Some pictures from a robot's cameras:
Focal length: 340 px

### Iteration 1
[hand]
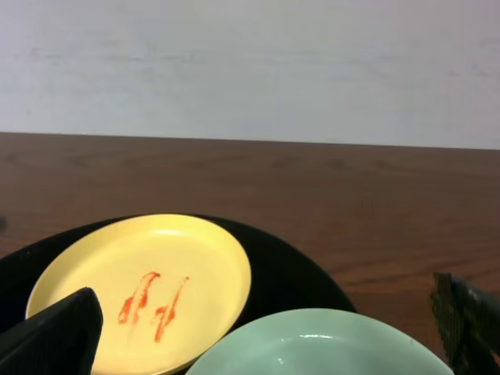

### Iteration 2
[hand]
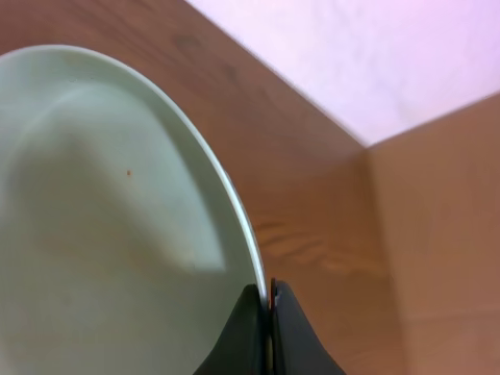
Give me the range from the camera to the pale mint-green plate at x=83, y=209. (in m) ~0.146 m.
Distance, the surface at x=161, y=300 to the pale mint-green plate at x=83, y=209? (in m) ~0.052 m.
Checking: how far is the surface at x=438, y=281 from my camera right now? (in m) ~0.647 m.
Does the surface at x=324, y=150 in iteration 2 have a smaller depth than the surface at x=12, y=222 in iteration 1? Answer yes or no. No.
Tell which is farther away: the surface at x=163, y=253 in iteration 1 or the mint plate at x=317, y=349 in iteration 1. The surface at x=163, y=253 in iteration 1.
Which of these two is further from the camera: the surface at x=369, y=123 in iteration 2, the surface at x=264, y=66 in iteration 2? The surface at x=369, y=123 in iteration 2.
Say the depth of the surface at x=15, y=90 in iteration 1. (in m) ~0.595 m.
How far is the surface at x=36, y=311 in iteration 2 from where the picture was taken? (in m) ~0.157 m.
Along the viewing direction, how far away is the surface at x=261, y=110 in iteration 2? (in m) ~0.554 m.
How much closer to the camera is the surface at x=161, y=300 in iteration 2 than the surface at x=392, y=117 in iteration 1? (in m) 0.456 m.
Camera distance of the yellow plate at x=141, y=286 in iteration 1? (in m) ~0.310 m.
